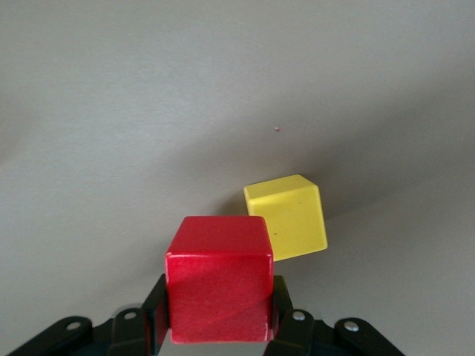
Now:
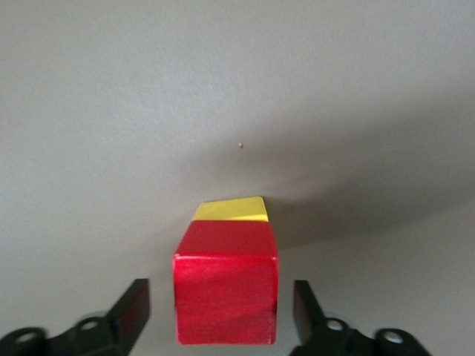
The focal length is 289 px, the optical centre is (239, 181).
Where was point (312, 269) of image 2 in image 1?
[349, 237]
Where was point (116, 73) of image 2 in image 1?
[158, 71]
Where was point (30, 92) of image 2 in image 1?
[75, 96]
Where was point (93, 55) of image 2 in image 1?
[134, 57]
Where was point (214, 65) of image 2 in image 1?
[248, 57]
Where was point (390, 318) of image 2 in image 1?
[421, 274]
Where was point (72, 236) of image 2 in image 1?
[123, 231]
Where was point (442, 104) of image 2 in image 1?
[451, 75]
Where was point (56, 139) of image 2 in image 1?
[102, 139]
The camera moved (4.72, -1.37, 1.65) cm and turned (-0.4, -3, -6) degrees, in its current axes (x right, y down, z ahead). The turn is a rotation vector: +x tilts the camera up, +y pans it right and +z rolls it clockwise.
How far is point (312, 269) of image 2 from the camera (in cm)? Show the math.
In image 1: (349, 237)
Lens distortion: small
Corrected for the turn = (349, 237) rotated by (0.4, 3, 6) degrees = (360, 248)
Shift in x = 360 - 312 = 48 px
Pixels from centre = 360 - 239 = 121 px
Depth = (focal length * move right - pixels from centre * move ahead) / shift = (289 * 4.72 - 121 * 1.65) / 48 = (1364.08 - 199.65) / 48 = 1164.43 / 48 = 24.3 cm
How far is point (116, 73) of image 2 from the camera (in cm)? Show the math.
In image 1: (158, 71)
Lens distortion: small
Corrected for the turn = (158, 71) rotated by (0.4, 3, 6) degrees = (186, 63)
Shift in x = 186 - 116 = 70 px
Pixels from centre = 186 - 239 = -53 px
Depth = (focal length * move right - pixels from centre * move ahead) / shift = (289 * 4.72 - (-53) * 1.65) / 70 = (1364.08 - (-87.45)) / 70 = 1451.53 / 70 = 20.7 cm
